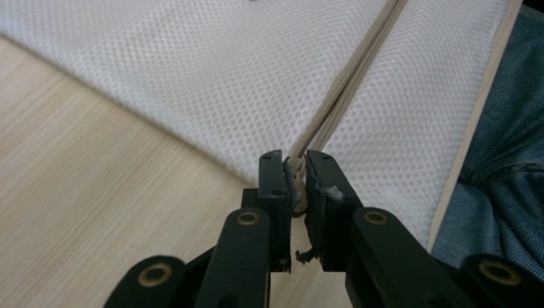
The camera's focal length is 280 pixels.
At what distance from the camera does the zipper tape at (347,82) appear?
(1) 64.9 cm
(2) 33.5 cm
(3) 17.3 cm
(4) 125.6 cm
3
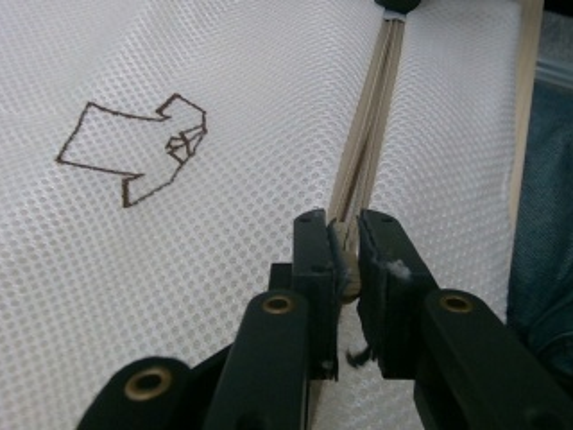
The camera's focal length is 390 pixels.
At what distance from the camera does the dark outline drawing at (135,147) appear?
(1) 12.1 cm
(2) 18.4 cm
2
